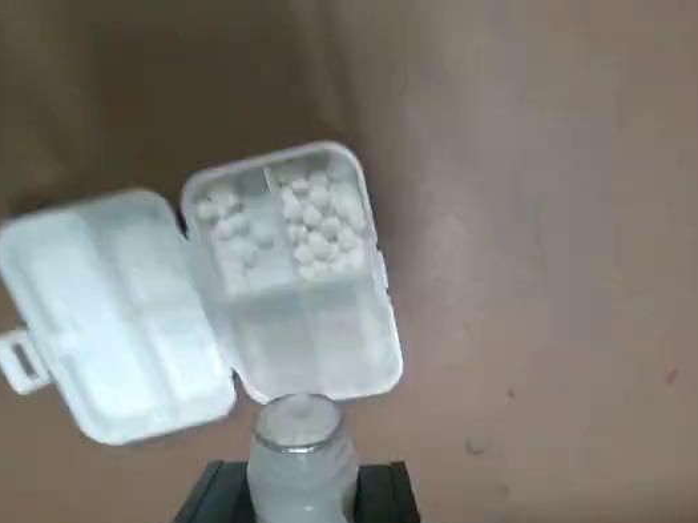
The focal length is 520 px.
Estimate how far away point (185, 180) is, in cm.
21.7
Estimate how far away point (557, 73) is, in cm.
19.9
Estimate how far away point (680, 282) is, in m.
0.23
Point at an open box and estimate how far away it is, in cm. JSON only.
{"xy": [309, 306], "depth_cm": 22.0}
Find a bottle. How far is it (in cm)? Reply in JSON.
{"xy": [295, 469], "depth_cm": 12.1}
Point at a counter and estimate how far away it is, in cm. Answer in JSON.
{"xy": [548, 201], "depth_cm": 21.9}
